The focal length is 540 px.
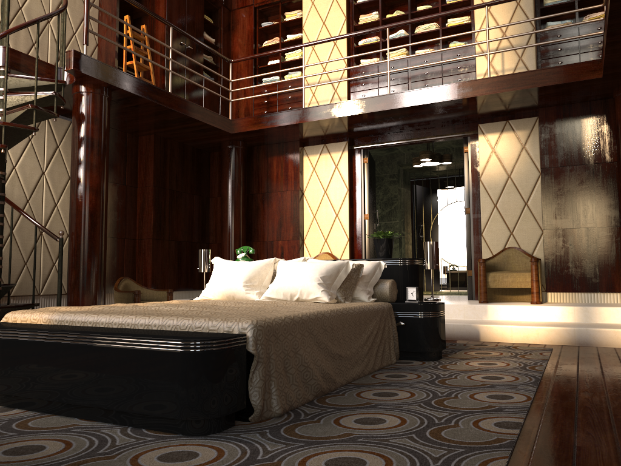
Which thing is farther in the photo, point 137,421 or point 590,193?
point 590,193

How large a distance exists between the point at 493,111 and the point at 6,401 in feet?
16.1

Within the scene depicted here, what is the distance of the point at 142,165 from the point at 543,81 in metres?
4.34

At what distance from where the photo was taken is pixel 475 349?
390 centimetres

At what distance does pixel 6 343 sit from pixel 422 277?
2620 mm

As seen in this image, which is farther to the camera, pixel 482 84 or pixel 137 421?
pixel 482 84

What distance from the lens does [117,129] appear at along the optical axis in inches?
238

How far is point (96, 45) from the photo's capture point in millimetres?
5856

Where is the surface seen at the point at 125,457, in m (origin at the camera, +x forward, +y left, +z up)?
(1.59, 0.55, -0.66)

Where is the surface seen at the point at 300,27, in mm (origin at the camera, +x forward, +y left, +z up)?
(7211, 134, 2761)

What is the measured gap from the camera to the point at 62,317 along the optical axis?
95.7 inches

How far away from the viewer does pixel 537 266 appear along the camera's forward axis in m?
4.90

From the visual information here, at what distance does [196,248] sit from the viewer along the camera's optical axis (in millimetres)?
6840

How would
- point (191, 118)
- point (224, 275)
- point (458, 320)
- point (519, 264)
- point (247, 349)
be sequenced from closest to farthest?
point (247, 349), point (224, 275), point (458, 320), point (519, 264), point (191, 118)

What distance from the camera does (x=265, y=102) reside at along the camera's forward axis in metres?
7.02

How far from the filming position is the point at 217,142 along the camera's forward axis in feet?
21.9

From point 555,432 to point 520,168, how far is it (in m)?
4.12

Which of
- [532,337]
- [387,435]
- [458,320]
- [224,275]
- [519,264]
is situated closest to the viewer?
[387,435]

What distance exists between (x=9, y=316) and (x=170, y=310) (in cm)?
79

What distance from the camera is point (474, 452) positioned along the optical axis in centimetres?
161

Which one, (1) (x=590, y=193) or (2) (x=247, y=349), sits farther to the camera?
(1) (x=590, y=193)

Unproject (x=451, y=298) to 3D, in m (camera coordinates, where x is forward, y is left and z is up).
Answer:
(6.37, -1.67, -0.77)

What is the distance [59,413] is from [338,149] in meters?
4.85
